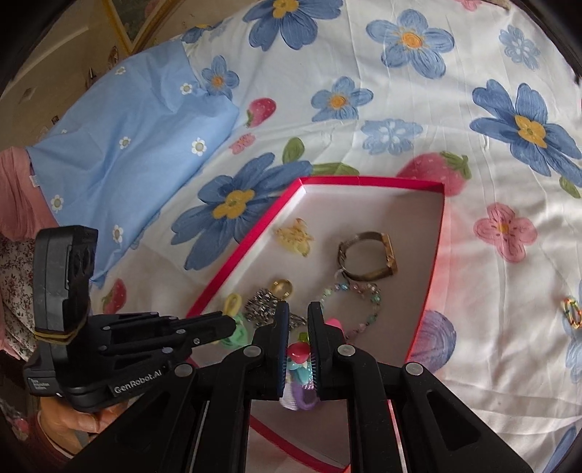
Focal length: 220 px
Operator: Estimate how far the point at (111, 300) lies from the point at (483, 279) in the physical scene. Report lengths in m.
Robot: Close to 0.595 m.
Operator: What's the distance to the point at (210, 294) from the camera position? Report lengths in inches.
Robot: 9.6 in or so.
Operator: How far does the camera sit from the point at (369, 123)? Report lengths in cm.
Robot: 35.2 cm, roughly.
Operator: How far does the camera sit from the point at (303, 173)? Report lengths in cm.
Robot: About 36.1 cm.
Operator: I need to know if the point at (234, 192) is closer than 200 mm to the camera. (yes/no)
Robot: no
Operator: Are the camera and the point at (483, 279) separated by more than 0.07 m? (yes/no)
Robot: yes
